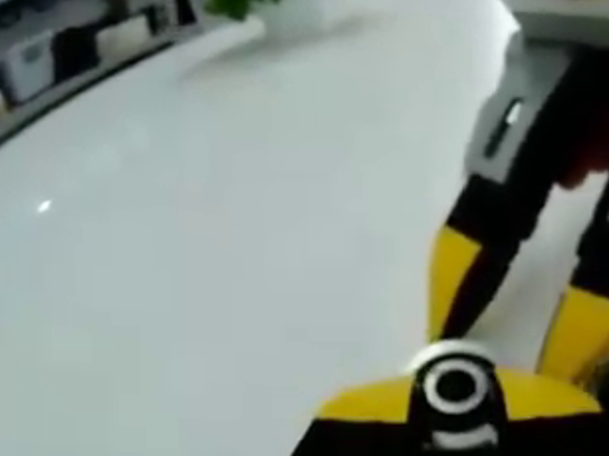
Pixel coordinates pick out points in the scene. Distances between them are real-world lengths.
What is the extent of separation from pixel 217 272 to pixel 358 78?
0.318 meters

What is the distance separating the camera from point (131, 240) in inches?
11.24

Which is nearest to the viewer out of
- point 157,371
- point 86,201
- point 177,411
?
point 177,411

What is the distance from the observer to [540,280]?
0.534 ft

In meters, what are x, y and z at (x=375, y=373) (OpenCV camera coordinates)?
(0.024, 0.056, 0.154)

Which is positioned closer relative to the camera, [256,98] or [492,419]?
[492,419]

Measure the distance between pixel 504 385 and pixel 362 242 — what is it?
0.425ft

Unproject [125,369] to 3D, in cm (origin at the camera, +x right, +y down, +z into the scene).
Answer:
(-9.3, 6.9, 19.0)

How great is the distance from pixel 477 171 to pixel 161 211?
238 millimetres

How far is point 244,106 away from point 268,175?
18.9 cm

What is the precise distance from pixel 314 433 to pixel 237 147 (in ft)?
1.029

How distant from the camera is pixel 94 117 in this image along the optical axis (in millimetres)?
661

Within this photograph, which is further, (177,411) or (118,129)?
(118,129)

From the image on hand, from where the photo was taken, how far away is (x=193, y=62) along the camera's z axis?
2.721 ft

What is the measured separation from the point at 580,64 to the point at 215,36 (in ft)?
3.855

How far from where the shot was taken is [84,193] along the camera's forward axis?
388 millimetres

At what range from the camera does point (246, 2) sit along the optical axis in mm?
690

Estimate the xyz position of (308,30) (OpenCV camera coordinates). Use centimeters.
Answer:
(-1.0, -36.1, 73.1)

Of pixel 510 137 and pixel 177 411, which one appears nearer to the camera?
pixel 510 137

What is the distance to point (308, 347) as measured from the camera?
0.571 ft

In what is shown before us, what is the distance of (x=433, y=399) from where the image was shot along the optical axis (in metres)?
0.119

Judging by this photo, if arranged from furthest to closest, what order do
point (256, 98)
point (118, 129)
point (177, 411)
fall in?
point (118, 129), point (256, 98), point (177, 411)

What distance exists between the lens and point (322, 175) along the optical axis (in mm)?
288
